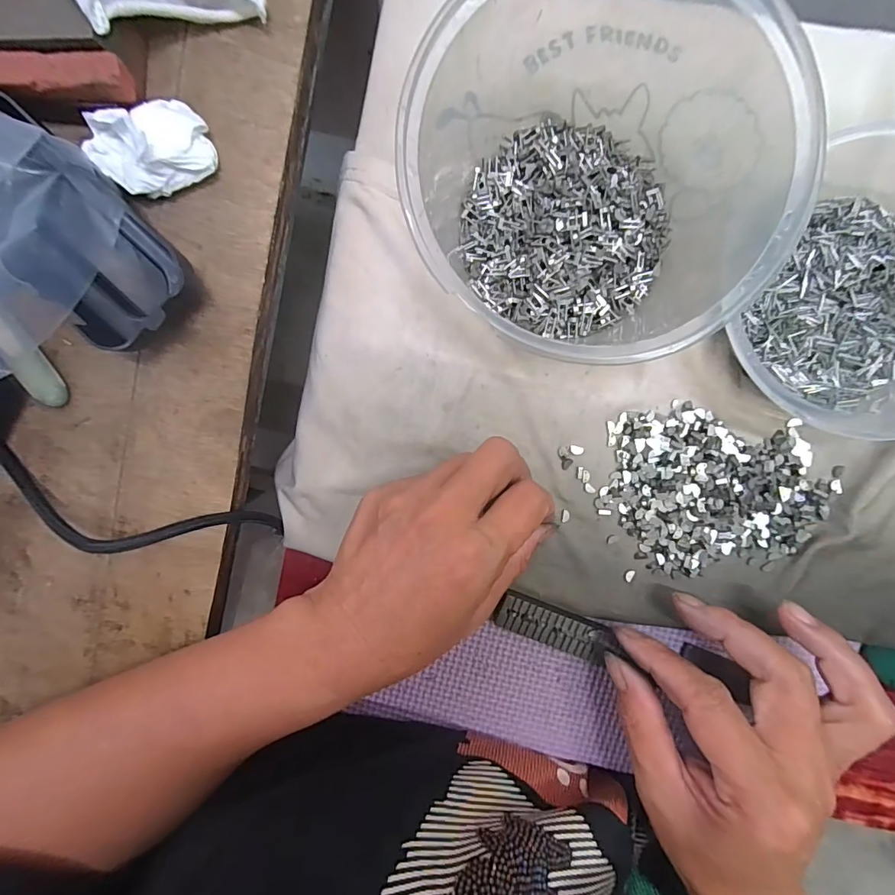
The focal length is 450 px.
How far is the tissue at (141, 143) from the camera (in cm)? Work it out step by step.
Edges: (81, 149), (215, 149)
True size ≈ 5.6 cm
Apparent size = 215 − 81 = 134 px
Depth = focal length × true size / apparent size = 450 × 5.6 / 134 = 18.8 cm
